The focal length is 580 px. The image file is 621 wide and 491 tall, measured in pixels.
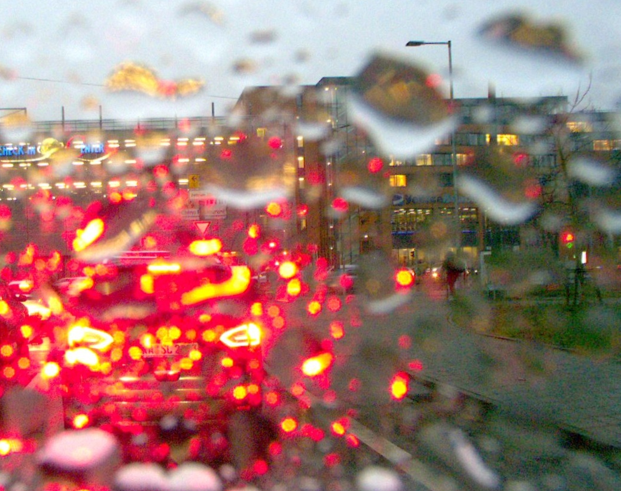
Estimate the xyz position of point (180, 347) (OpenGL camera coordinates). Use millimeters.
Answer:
(-1096, -829, -4661)

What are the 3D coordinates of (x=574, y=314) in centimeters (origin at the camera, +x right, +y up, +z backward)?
(589, -167, -1610)

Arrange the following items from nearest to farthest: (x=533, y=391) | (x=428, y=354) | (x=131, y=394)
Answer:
(x=131, y=394), (x=533, y=391), (x=428, y=354)

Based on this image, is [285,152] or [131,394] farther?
[285,152]

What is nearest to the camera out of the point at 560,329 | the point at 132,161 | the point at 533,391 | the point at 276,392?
the point at 276,392

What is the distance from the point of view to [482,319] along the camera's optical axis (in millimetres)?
15765

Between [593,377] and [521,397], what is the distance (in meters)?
1.37

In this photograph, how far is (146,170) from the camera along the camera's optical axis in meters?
26.3

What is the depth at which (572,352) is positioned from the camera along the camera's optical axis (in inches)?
402

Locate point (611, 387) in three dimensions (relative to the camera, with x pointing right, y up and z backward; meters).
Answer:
(3.20, -1.62, -7.74)

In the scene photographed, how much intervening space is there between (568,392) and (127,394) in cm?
524

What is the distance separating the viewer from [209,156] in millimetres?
27152

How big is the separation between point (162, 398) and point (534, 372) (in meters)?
5.71

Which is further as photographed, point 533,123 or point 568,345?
point 533,123

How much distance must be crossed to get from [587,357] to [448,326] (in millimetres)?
4386

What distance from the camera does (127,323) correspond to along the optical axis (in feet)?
15.1

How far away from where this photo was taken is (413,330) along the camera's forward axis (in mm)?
13557

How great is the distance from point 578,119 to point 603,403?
1199 cm

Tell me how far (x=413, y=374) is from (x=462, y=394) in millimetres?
1368

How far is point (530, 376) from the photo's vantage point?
8.51 metres

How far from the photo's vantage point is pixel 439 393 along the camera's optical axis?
26.7ft

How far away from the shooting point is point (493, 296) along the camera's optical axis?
2346 cm
